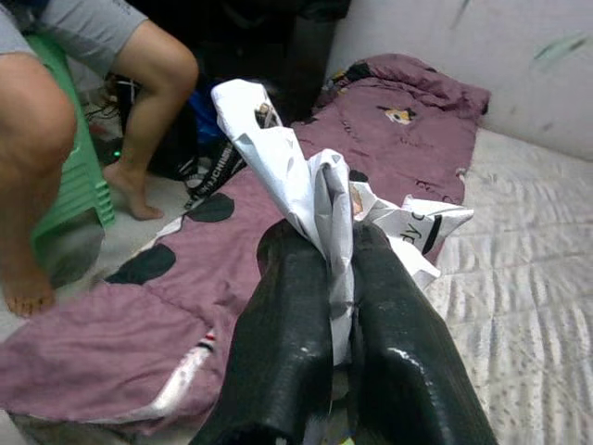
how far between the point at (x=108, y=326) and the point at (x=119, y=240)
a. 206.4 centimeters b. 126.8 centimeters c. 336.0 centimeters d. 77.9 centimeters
d. 77.9 centimeters

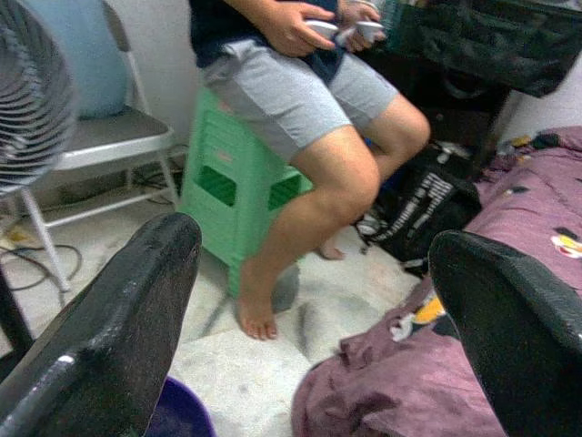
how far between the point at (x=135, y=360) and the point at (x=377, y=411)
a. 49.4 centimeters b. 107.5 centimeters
a. 49.4 centimeters

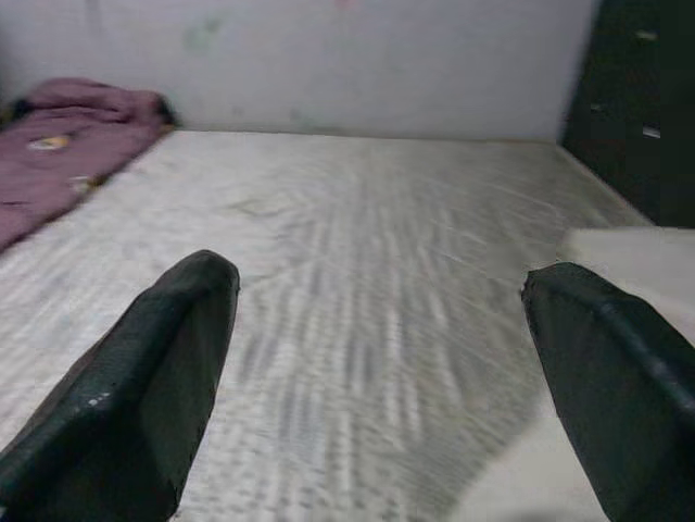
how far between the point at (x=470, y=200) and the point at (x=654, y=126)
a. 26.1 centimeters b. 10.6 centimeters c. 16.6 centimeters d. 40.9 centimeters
d. 40.9 centimeters

